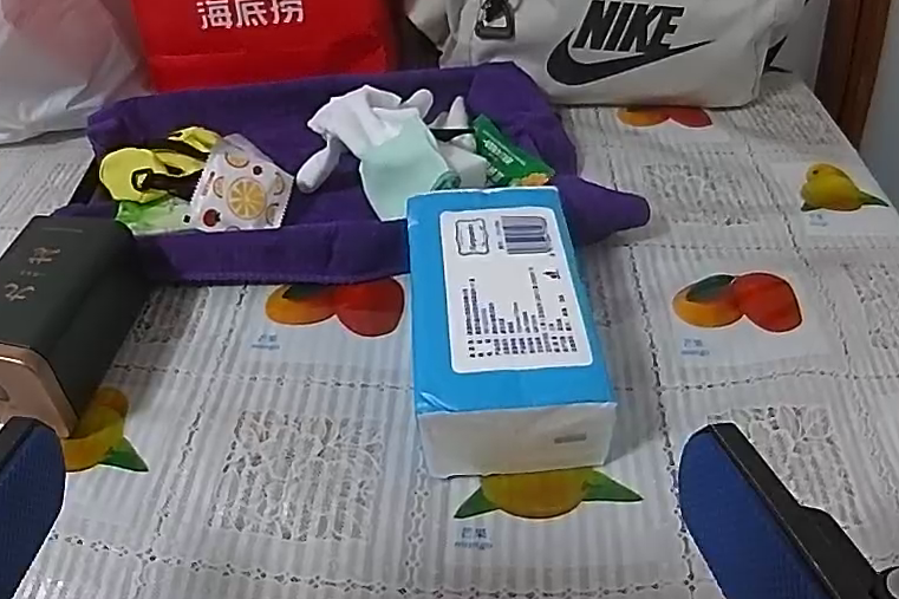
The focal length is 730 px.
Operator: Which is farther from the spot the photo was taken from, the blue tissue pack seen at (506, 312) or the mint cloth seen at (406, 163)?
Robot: the mint cloth
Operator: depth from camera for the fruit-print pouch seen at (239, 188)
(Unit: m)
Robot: 0.484 m
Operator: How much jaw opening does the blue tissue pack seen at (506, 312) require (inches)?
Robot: 3.4 in
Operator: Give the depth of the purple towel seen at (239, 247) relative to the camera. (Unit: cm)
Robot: 44.4 cm
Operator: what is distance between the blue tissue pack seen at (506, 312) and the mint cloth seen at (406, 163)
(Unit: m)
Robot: 0.145 m
